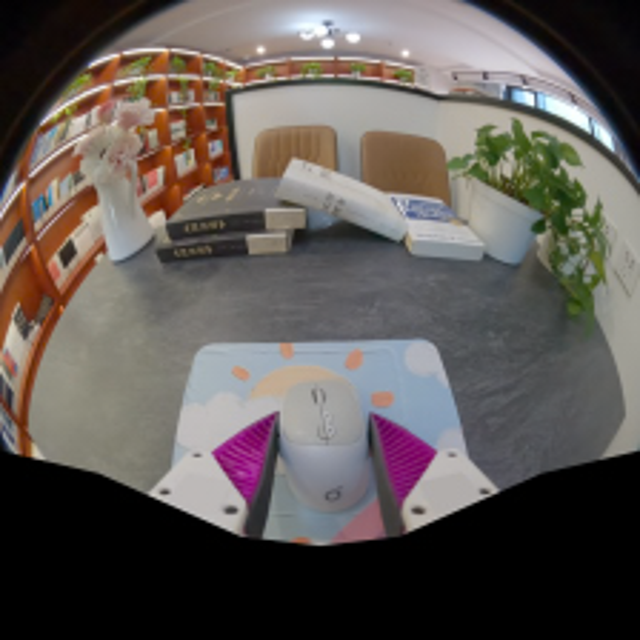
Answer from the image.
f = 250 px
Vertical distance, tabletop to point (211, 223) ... 52 millimeters
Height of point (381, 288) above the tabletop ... 0 millimeters
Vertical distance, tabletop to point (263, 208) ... 64 millimeters
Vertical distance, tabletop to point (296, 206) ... 63 millimeters
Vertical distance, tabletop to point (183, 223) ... 59 millimeters
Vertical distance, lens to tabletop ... 202 millimeters
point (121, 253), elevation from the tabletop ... 18 millimeters
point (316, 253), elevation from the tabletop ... 0 millimeters
